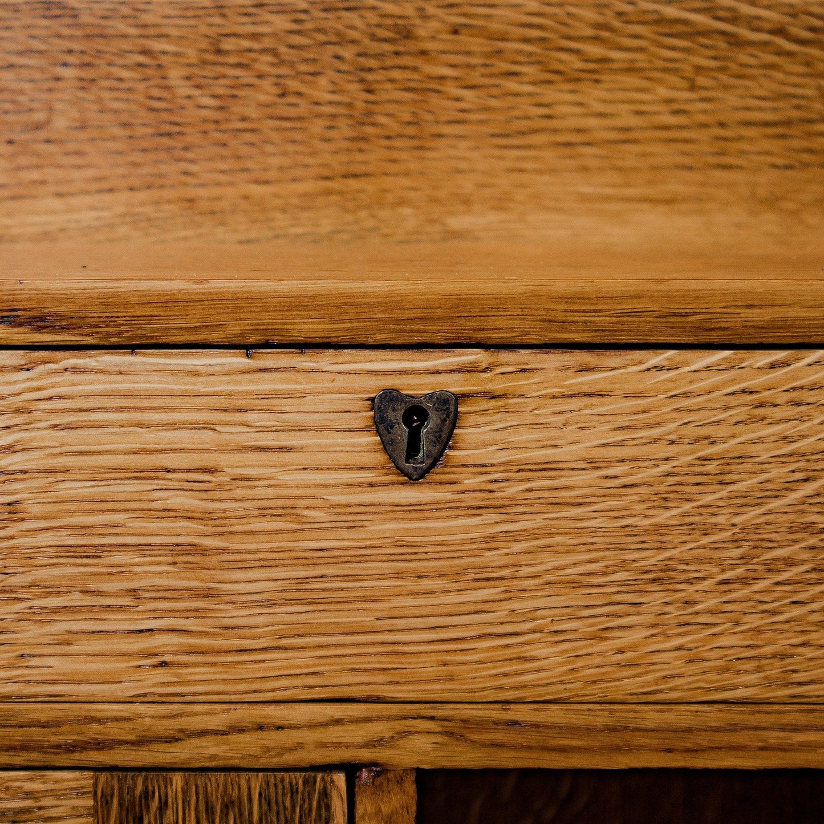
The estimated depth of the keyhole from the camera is 11.1 inches.
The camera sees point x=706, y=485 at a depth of 11.1 inches.
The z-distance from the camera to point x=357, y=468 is 11.1 inches.
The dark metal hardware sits 11.1 inches from the camera.
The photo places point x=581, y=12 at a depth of 11.2 inches.
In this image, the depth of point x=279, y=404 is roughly 11.0 inches.
